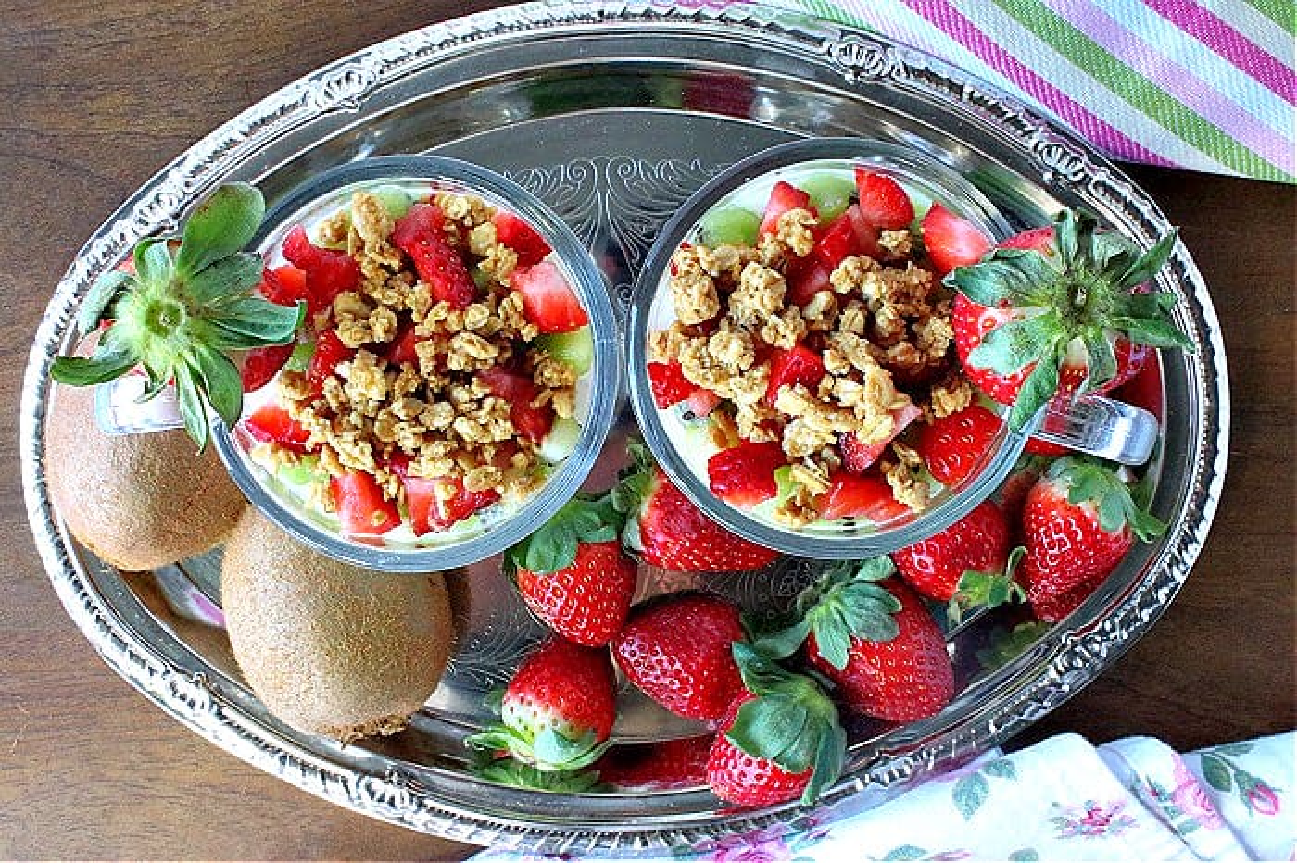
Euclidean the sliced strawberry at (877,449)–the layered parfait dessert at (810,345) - 0.9 in
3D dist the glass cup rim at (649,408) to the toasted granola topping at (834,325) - 1.6 in
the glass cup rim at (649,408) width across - 3.2 in
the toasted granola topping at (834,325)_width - 2.2 in
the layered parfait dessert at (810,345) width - 2.8 in
